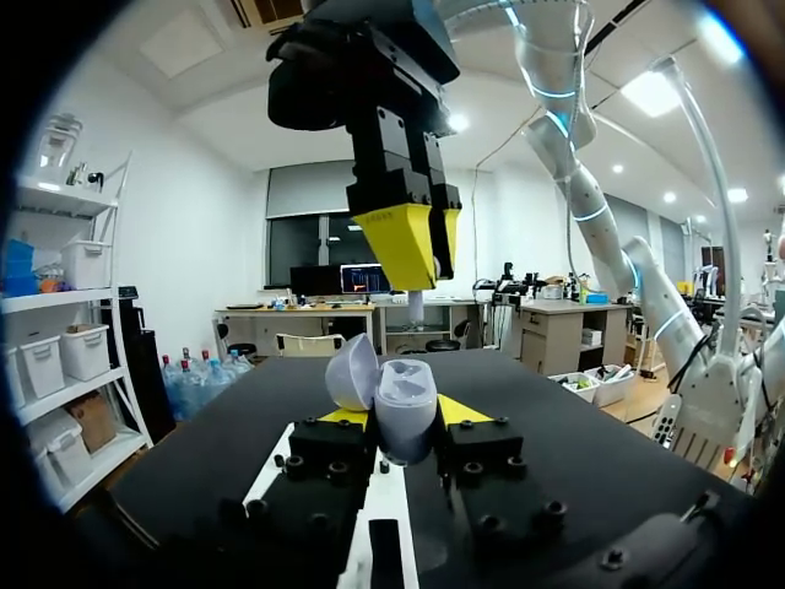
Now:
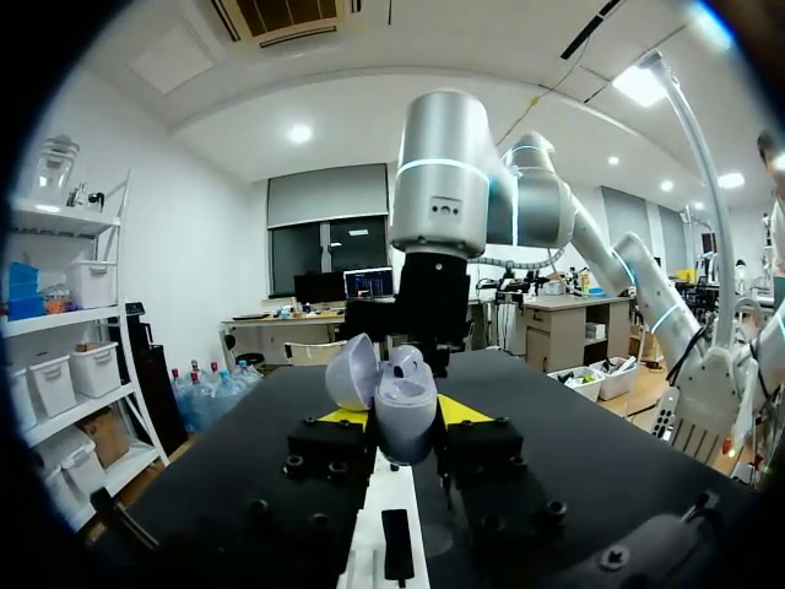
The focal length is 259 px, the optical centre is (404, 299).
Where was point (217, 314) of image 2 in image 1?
[211, 303]
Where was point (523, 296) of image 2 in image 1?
[520, 298]
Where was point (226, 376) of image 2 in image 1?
[216, 365]
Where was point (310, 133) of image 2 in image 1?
hidden
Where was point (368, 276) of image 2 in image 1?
[365, 271]
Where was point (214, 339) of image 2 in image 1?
[206, 327]
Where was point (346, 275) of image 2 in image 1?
[343, 269]
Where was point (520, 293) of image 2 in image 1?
[518, 296]
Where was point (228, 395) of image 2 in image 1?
[218, 385]
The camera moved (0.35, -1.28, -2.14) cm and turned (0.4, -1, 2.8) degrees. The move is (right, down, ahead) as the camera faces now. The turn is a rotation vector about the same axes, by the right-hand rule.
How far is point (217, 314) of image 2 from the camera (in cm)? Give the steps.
Match in image 1: (211, 303)
Lens distortion: too large to triangulate
Depth ~ 216.7 cm
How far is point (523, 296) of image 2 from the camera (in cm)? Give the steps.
Match in image 1: (520, 298)
Lens distortion: too large to triangulate
Depth ~ 198.7 cm
